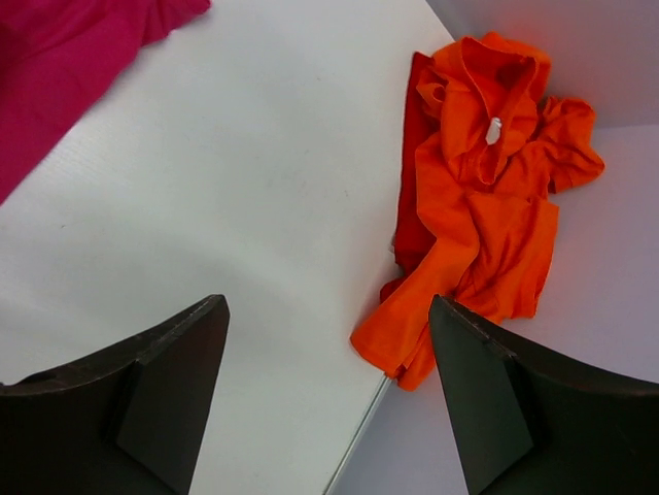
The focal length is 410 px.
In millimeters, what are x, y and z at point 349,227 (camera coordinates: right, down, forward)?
(26, -20, 454)

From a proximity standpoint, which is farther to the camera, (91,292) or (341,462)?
(341,462)

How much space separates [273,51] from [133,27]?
0.408 feet

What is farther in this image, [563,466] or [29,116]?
[29,116]

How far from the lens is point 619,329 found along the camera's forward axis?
0.417 m

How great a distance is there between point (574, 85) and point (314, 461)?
1.839 ft

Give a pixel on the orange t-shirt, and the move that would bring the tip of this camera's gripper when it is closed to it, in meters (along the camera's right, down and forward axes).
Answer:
(484, 206), offset (0.181, -0.065, 0.313)

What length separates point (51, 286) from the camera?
1.028ft

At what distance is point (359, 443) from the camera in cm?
55.7

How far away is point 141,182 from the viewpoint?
0.336 meters

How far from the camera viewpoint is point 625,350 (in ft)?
1.326

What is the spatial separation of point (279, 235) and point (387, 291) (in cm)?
15.4

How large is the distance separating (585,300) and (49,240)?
53.1cm

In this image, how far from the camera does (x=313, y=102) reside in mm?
408

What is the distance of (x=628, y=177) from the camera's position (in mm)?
488

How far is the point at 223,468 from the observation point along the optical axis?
1.364 ft

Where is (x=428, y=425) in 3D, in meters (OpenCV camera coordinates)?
(0.130, 0.226, 0.508)

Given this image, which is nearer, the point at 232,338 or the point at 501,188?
the point at 232,338
